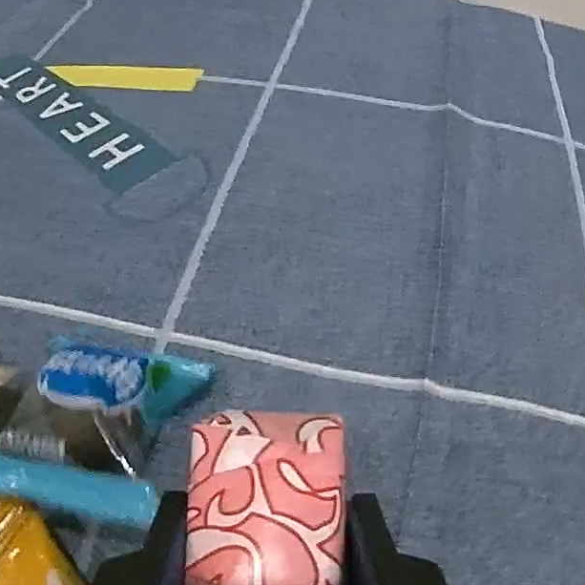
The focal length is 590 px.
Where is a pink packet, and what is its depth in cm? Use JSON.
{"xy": [269, 474], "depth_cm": 10.7}
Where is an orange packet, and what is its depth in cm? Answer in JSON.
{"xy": [4, 574], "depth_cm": 10.5}
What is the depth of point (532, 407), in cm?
14.1
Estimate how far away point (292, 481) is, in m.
0.11
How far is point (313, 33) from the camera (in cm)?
24.4
